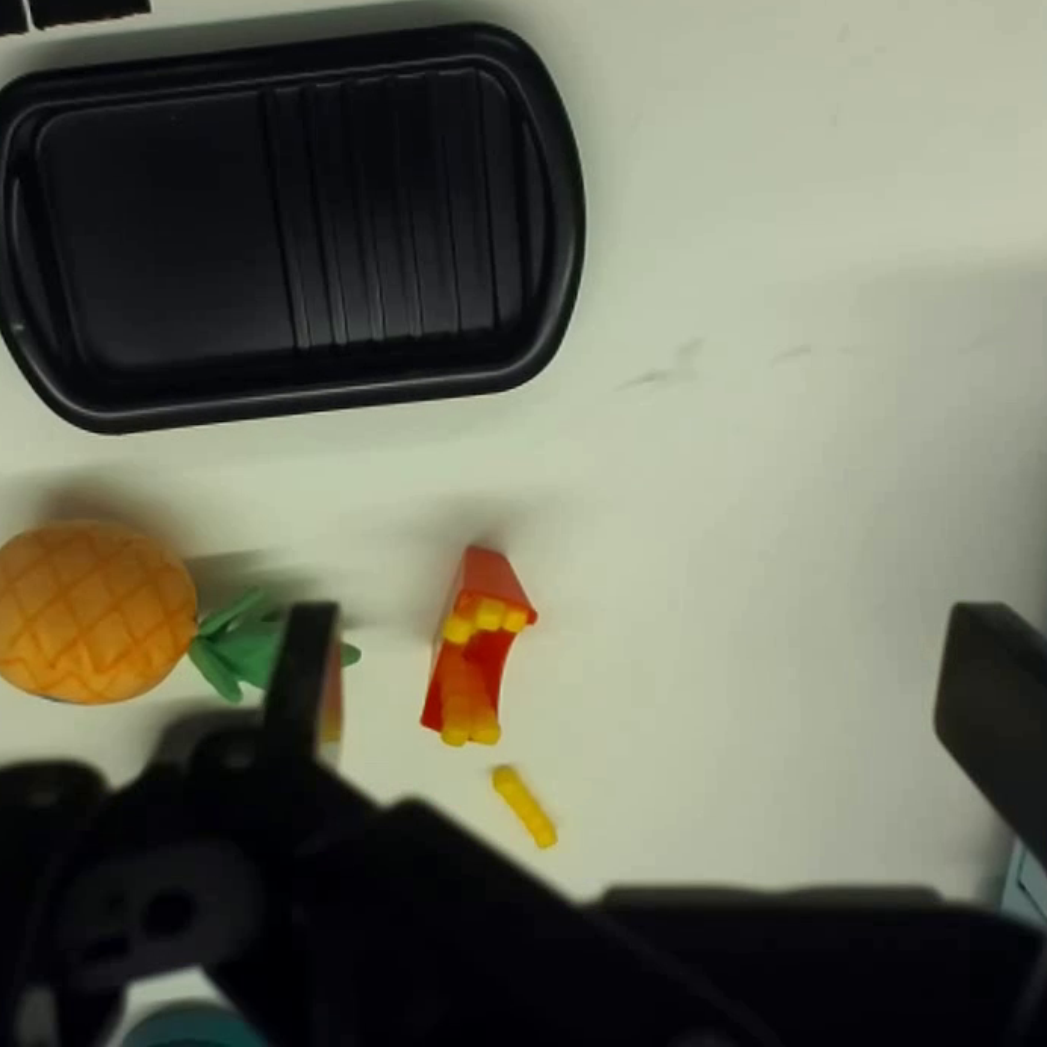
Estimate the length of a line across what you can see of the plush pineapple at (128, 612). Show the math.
Real size ≈ 7.6 cm
Edges: (128, 530), (128, 698)
Size in the image = 698 − 530 = 168 px
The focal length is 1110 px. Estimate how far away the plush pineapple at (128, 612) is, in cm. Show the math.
Depth = focal length × real size / size in the image = 1110 × 7.6 / 168 = 50.2 cm
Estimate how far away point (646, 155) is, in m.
0.483
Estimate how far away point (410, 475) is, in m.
0.536
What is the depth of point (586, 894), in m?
0.638
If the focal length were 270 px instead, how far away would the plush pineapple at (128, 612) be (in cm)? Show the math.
Depth = focal length × real size / size in the image = 270 × 7.6 / 168 = 12.2 cm
